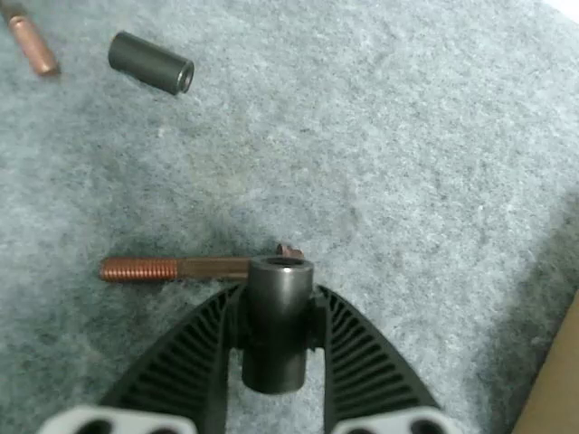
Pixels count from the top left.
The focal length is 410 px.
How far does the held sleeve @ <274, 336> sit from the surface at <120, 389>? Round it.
Approximately 0.04 meters.
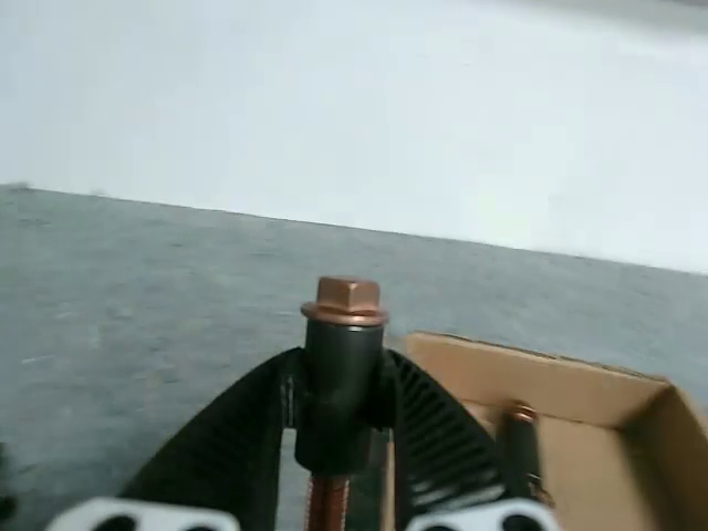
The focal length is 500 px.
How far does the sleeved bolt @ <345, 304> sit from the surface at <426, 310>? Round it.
Approximately 0.25 meters.
